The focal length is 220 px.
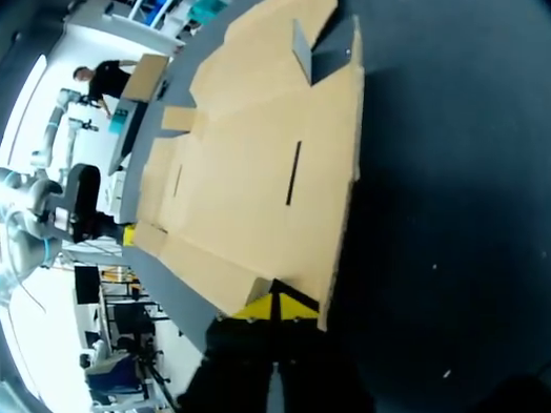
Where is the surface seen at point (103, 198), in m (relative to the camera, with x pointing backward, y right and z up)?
(-2.285, -2.295, 0.127)

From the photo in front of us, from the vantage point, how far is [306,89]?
0.482 ft

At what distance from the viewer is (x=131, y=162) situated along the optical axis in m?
0.59

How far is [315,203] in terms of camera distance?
0.12 m

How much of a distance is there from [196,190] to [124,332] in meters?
2.84

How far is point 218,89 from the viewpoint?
0.25m

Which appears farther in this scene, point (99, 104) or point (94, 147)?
point (94, 147)

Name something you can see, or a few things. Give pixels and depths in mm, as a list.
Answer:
- sheet (150, 236): 255 mm

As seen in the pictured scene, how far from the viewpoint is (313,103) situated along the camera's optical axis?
14.0cm

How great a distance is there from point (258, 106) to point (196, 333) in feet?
0.76

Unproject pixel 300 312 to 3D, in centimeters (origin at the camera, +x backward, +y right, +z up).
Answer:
(-8.1, 1.0, -4.3)

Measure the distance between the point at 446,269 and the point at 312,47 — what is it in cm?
18.6

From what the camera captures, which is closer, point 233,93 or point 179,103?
point 233,93

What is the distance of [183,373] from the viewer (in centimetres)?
158.9

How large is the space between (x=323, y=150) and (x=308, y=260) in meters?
0.07

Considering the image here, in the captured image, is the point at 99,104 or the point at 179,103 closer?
the point at 179,103

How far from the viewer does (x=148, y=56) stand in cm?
100.0

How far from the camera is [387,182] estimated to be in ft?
0.33
